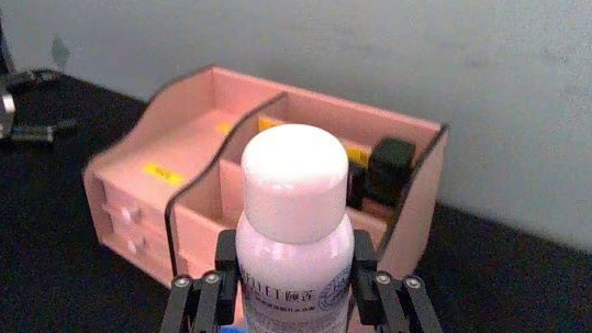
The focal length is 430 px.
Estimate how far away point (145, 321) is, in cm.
35.8
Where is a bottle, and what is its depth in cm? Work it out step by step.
Position in the image: (294, 242)
Opposite edges: (237, 232), (352, 228)
Size in pixels = sqrt((352 - 237)**2 + (232 - 228)**2) = 115 px
Actual size ~ 3.8 cm
Depth = focal length * actual size / size in pixels = 430 * 3.8 / 115 = 14.2 cm
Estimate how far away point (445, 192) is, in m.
0.51
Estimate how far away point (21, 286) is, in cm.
39.3
